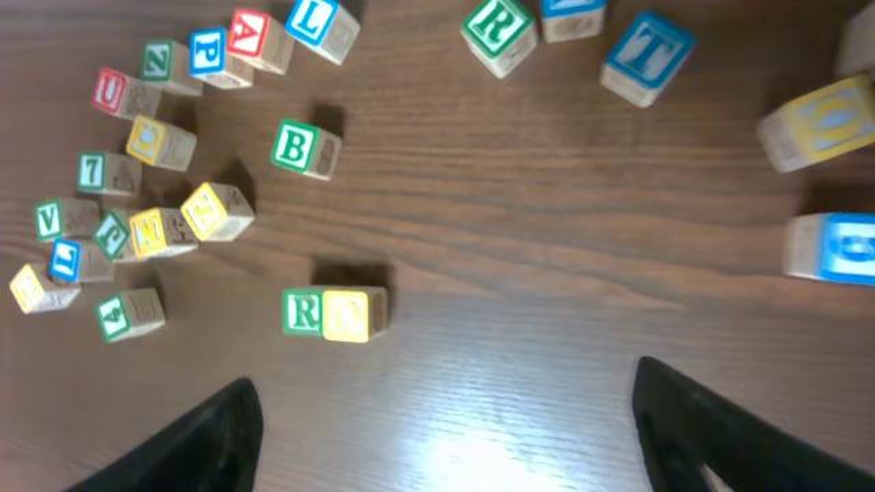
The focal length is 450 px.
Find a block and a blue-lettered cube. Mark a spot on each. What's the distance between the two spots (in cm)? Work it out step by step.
Block: pixel (651, 52), depth ≈ 21.7 cm
Blue-lettered cube: pixel (220, 69), depth ≈ 29.7 cm
Difference across the image ≈ 25.2 cm
Depth difference = 29.7 − 21.7 = 8.0 cm
Total distance = √(difference across the image² + depth difference²) = √(25.2² + 8.0²) = 26.4 cm
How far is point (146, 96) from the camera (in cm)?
34.3
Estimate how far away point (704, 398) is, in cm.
7.3
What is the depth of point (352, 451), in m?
0.301
